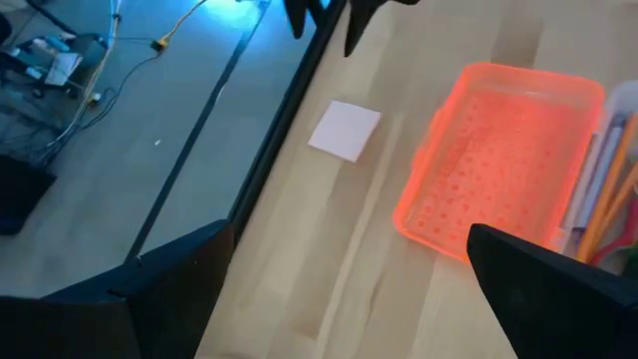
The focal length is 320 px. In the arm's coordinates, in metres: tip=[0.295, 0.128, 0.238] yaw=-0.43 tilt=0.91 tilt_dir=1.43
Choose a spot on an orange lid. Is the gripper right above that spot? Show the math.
Orange lid: pixel (493, 150)
Going straight down, the gripper lands at: (422, 318)
Error right in the image: about 0.102 m
Error up in the image: about 0.164 m
Image right, in the arm's axes = (cos(yaw), sin(yaw)) = (cos(-0.43), sin(-0.43)) = (0.909, -0.417)
Image up, in the arm's axes = (-sin(yaw), cos(yaw)) = (0.417, 0.909)
Move = error right * image right + error up * image up = 0.102 * (0.909, -0.417) + 0.164 * (0.417, 0.909) = (0.161, 0.107) m
Target = tip + move = (0.295, 0.128) + (0.161, 0.107) = (0.456, 0.235) m
Distance to move = sqrt(0.161^2 + 0.107^2) = 0.193 m
Lined up (within 0.02 m)? 0.193 >= 0.02, so no
